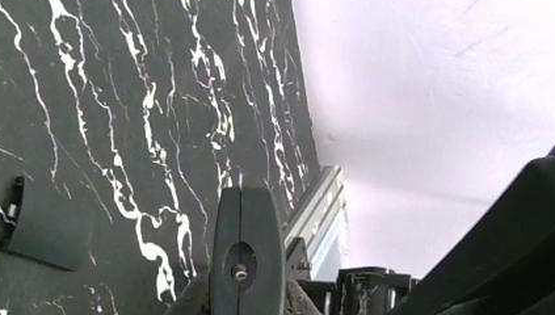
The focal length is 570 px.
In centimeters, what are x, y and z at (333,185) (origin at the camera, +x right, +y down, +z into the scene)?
(7.9, 4.1, 80.7)

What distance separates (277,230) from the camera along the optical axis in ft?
0.339

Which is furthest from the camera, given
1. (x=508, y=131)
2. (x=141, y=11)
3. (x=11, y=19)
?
(x=508, y=131)

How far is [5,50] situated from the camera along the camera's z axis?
282 mm

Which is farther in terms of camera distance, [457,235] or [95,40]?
[457,235]

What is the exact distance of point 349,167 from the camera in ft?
2.693

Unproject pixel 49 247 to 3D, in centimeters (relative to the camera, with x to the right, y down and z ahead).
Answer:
(-12.1, 4.8, 29.4)

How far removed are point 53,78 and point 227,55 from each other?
22.6cm

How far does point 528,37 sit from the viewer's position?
67.3cm

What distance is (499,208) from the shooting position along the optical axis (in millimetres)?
182

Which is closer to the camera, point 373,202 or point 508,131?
point 508,131

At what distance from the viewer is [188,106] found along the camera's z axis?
445 mm

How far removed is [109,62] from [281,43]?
12.41 inches

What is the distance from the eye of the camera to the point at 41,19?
1.003 ft

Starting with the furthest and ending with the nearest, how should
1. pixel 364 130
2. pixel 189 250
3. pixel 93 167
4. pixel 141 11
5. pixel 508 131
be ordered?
pixel 364 130, pixel 508 131, pixel 189 250, pixel 141 11, pixel 93 167

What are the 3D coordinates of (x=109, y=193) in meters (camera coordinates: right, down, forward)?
(-0.105, 0.023, 0.349)

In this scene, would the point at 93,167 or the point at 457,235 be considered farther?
the point at 457,235

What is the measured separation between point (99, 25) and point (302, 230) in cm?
39.8

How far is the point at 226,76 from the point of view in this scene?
0.512 meters

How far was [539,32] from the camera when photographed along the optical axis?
26.26 inches

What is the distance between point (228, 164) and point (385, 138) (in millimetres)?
337

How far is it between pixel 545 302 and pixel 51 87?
0.260 metres

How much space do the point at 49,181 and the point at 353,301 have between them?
1.051ft
